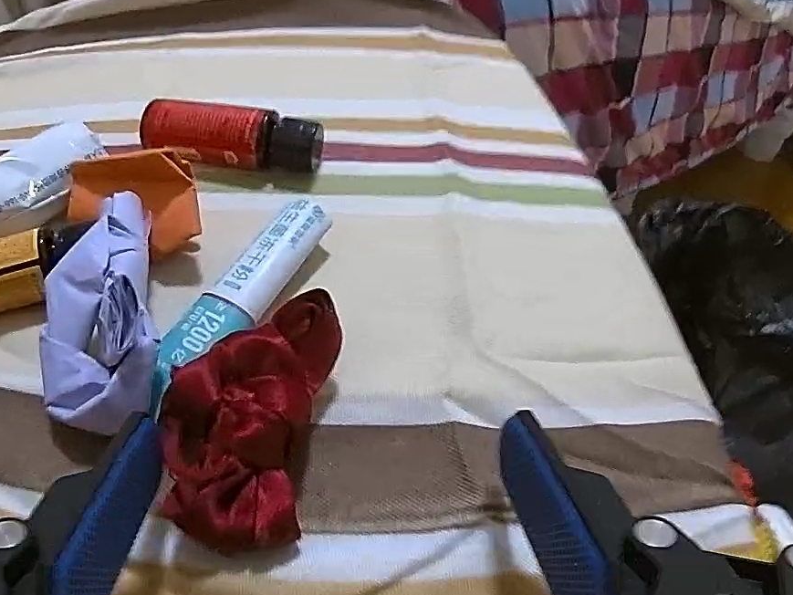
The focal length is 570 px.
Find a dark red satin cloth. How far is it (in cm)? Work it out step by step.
Position in the image: (237, 407)
Opposite edges: (164, 397), (307, 429)
Apparent span = sqrt((307 - 164)^2 + (429 - 397)^2) = 147 px
Physical span: about 3.3 cm
Depth = focal length * physical span / apparent span = 570 * 3.3 / 147 = 12.8 cm
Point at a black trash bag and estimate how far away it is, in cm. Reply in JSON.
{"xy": [779, 382], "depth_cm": 29.5}
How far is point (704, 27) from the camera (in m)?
0.646
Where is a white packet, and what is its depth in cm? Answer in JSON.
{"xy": [19, 189], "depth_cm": 17.4}
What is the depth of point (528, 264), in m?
0.176
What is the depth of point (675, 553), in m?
0.065
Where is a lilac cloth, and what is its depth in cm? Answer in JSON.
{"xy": [100, 337], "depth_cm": 13.2}
